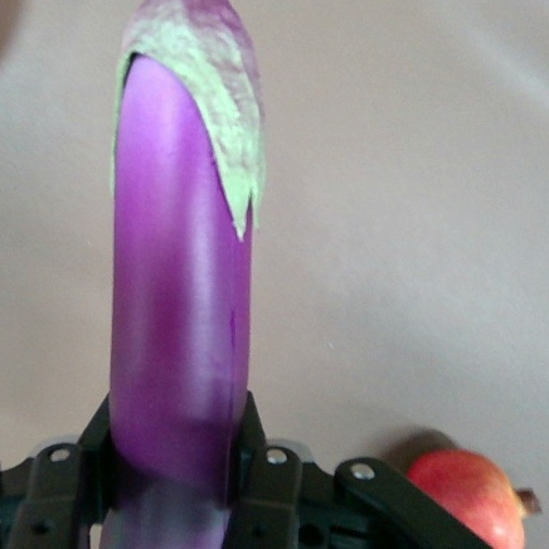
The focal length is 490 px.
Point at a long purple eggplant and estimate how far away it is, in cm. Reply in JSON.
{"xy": [188, 149], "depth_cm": 10.5}
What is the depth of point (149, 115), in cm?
10.6
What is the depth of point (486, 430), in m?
0.389
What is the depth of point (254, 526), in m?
0.086
